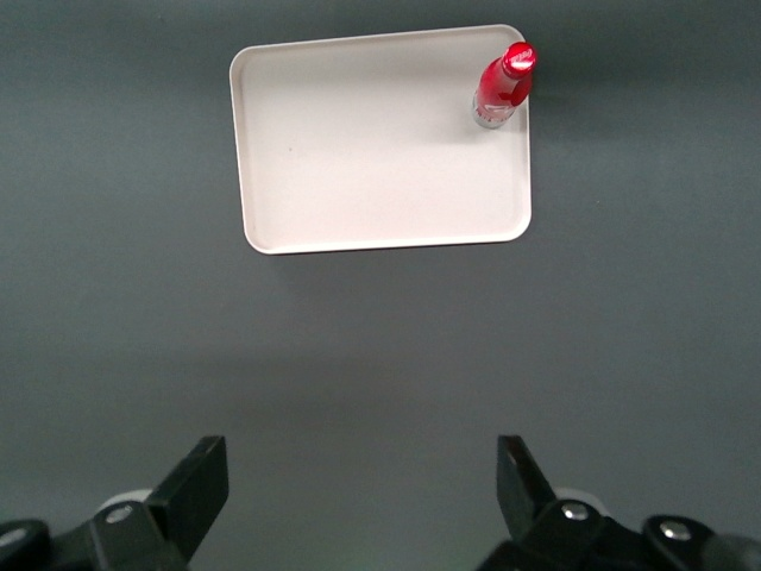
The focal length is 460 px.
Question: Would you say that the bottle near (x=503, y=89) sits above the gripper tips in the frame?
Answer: Yes.

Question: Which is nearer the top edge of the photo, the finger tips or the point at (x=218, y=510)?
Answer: The finger tips are nearer the top of the photo than the point at (x=218, y=510).

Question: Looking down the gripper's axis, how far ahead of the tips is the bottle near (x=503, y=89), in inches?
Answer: Roughly 13.0 in.

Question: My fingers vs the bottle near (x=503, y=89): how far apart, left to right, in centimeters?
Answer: 12.6 cm right to line up with the bottle near (x=503, y=89).

